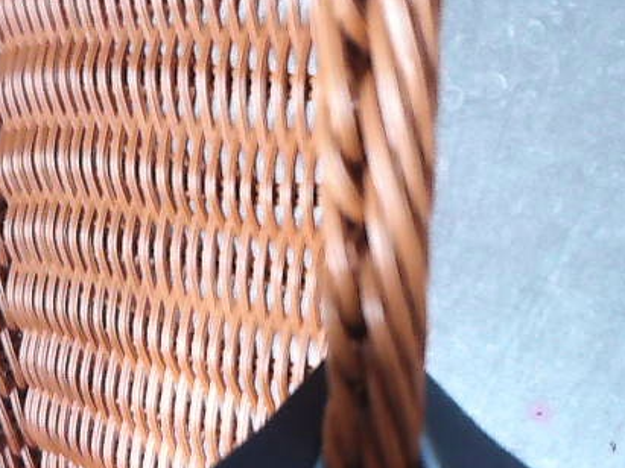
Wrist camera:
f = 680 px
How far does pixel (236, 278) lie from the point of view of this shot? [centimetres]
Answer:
19.0 centimetres
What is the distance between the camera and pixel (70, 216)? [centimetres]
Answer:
22.7 centimetres
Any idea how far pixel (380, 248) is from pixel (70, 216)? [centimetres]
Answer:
16.5 centimetres
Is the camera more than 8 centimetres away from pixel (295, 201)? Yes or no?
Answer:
yes
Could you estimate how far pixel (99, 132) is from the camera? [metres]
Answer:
0.215 metres
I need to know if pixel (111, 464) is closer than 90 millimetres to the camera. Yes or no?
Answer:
no
